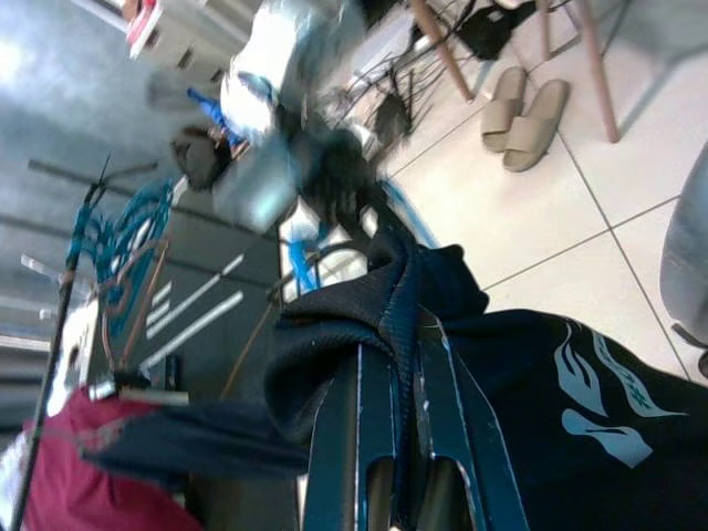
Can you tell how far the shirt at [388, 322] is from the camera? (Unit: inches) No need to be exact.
That's 3 in.

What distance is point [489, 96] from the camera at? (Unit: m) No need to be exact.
Around 1.34 m.

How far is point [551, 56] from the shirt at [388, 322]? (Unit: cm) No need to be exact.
About 139 cm apart.

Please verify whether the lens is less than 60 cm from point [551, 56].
no

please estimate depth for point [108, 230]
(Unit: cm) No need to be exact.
I'd estimate 111 cm.

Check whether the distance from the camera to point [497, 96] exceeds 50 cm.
yes

